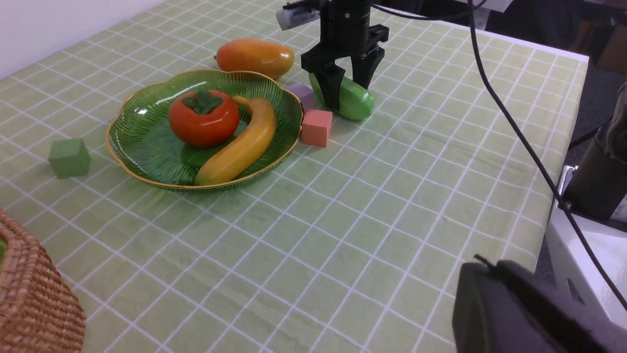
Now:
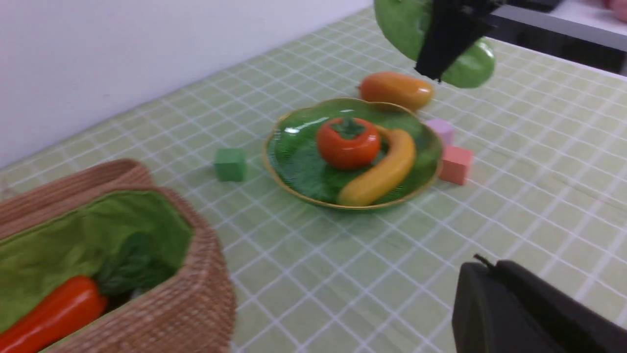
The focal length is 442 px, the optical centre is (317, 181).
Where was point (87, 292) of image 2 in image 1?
out of view
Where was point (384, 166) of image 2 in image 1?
[245, 138]
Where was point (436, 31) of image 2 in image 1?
moved
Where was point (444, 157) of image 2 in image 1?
[305, 121]
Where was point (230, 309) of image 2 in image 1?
[74, 322]
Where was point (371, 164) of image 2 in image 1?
[233, 138]
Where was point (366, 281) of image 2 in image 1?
[231, 260]
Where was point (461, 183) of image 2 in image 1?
[324, 145]
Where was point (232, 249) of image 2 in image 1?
[77, 255]
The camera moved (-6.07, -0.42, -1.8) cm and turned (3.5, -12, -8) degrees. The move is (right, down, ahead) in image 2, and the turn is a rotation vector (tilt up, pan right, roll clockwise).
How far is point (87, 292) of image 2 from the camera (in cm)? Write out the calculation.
In image 1: out of view, so can't triangulate
Depth ≈ 43.6 cm
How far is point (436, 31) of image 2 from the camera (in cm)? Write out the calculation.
In image 1: it moved, so can't triangulate
Depth ≈ 34.8 cm
